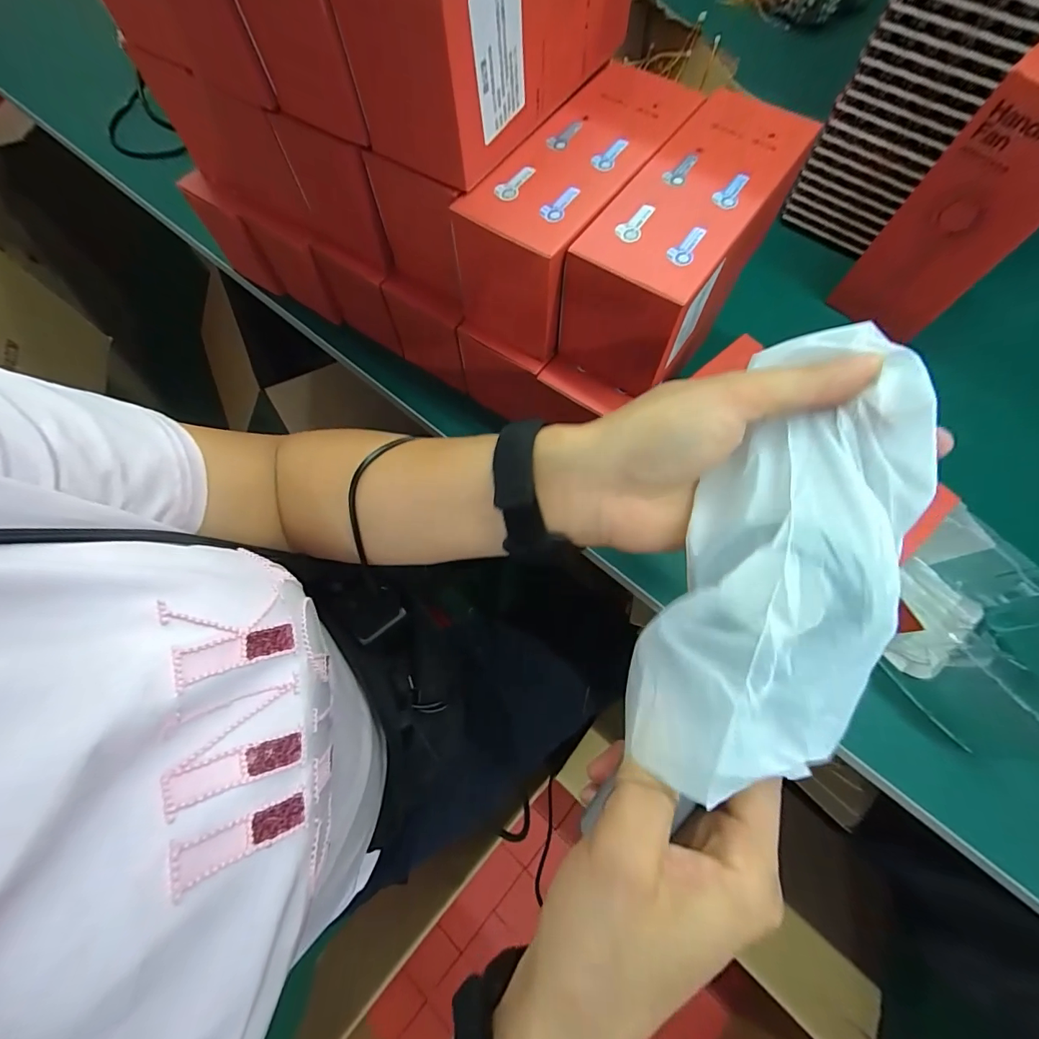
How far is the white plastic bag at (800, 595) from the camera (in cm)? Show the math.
Edges: (883, 333), (700, 806)
Actual span: about 18.7 cm
Span in pixels = sqrt((883 - 700)^2 + (806 - 333)^2) = 507 px
Focal length: about 440 px
Distance = focal length * actual span / span in pixels = 440 * 18.7 / 507 = 16.2 cm
